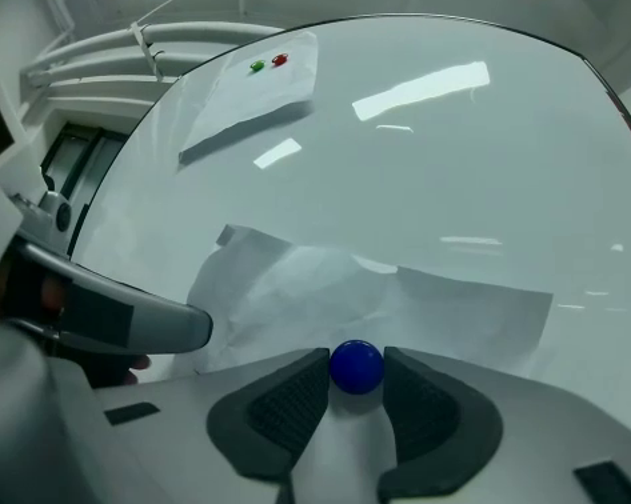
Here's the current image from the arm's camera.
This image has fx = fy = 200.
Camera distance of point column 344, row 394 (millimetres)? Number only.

98

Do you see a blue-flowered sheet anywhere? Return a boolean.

False

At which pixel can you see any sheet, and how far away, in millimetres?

column 466, row 304, 87 mm

